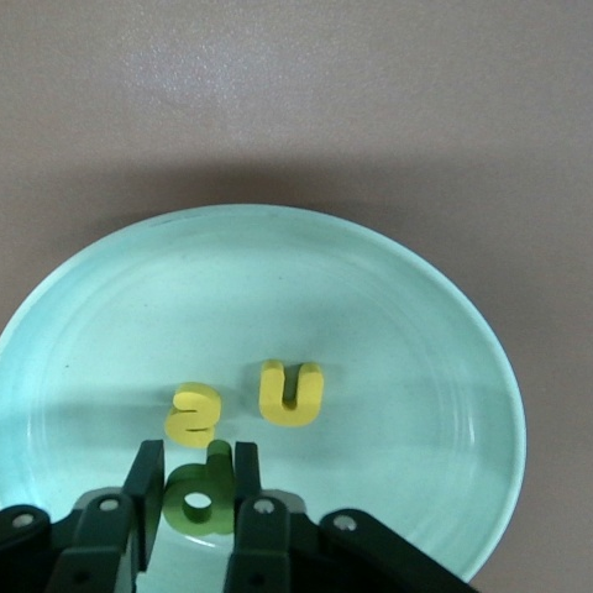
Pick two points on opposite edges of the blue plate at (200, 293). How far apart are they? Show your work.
Physical size ≈ 17.6 cm
Opposite edges: (0, 338), (523, 414)
Size in the image = √((523 - 0)² + (414 - 338)²) = 528 px
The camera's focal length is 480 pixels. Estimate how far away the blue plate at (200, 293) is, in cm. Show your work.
Distance from the camera = focal length · physical size / size in the image = 480 · 17.6 / 528 = 16.0 cm
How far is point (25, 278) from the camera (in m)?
0.183
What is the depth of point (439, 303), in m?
0.156
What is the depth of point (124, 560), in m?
0.093
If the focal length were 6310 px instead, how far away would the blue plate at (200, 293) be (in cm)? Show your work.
Distance from the camera = focal length · physical size / size in the image = 6310 · 17.6 / 528 = 210.3 cm
